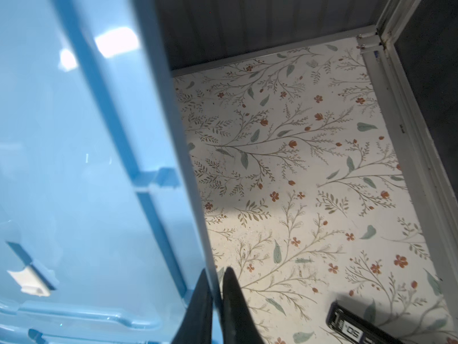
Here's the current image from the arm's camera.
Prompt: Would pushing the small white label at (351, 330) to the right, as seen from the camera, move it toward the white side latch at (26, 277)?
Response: no

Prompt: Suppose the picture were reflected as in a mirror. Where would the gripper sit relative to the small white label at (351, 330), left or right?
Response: right

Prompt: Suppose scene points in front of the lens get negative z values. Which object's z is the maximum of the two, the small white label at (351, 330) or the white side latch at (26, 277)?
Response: the white side latch

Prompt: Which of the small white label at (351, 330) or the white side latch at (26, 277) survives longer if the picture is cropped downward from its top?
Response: the small white label

